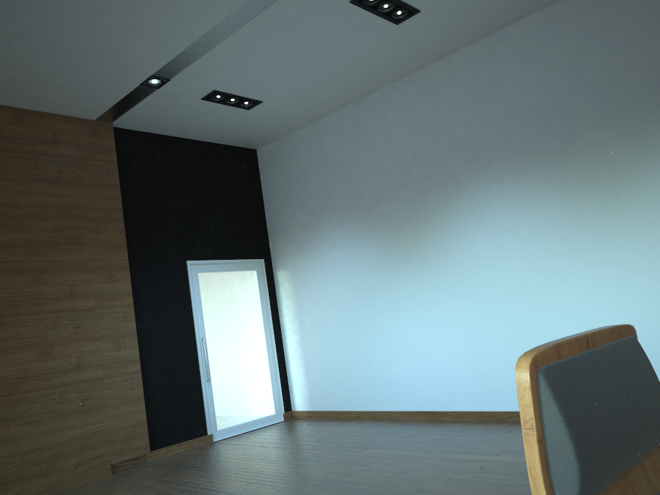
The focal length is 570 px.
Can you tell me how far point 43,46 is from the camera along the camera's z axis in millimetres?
4606

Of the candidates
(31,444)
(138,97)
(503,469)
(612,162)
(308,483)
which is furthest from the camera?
(138,97)

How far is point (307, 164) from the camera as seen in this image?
728 centimetres

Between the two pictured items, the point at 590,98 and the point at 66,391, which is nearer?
the point at 590,98

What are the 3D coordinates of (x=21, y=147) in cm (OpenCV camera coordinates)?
(-301, -123, 558)

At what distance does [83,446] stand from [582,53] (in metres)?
5.85

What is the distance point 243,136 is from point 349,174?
5.15 feet

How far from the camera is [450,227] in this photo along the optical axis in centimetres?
589

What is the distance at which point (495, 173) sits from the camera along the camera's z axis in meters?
5.53

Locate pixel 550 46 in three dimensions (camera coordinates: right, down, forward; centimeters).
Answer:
(198, -204, 513)

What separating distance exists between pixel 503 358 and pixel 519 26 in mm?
3134

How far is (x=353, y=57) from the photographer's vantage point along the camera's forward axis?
5.57 meters

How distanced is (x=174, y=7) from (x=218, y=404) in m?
4.40

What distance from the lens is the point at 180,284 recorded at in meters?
6.73

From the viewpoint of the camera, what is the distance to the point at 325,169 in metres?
7.07

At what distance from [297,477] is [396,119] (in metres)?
3.89

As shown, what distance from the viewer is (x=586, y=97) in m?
4.93

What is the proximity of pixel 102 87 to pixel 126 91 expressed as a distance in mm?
226

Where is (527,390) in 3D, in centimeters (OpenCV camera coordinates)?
(24, 14, 70)

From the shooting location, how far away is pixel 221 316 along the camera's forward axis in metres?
7.10

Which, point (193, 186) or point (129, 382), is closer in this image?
point (129, 382)

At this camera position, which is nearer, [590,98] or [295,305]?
[590,98]

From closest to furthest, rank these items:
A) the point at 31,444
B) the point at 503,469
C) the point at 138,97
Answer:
the point at 503,469, the point at 31,444, the point at 138,97
